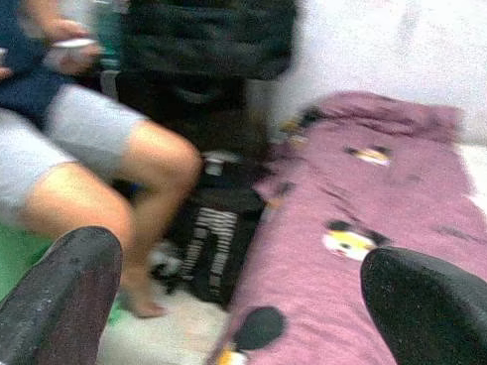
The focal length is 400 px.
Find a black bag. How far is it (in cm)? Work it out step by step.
Position in the image: (207, 34)
Edges: (123, 36), (292, 36)
Apparent span = 292 − 123 = 169 px
Real span ≈ 43.6 cm
Distance from the camera = focal length × real span / apparent span = 400 × 43.6 / 169 = 103.2 cm
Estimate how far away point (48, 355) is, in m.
0.063
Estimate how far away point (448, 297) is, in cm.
7.0
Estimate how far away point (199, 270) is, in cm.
120.6
